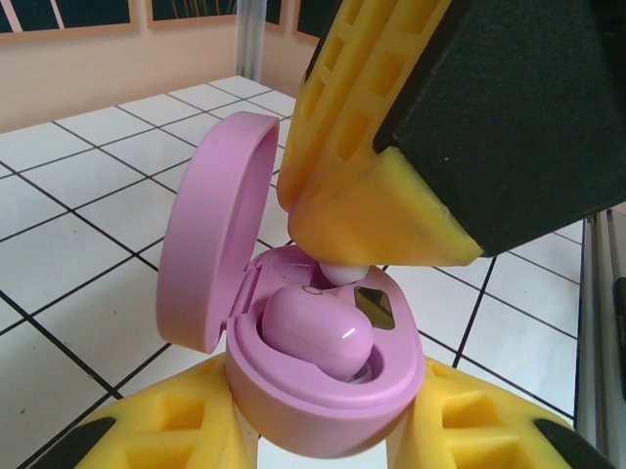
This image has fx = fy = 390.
**Pick the nearer of the pink charging case seen at column 329, row 396 and the point at column 102, row 228. Answer in a sentence.**
It's the pink charging case seen at column 329, row 396.

**how far away is the point at column 455, row 204 from the camera in this shot
Tell me briefly.**
Around 66 mm.

**please estimate depth for the point at column 577, row 309
Tell me briefly.**
Somewhere near 422 mm.

**Is the point at column 373, row 318 more in the foreground than the point at column 414, row 293?**
Yes.

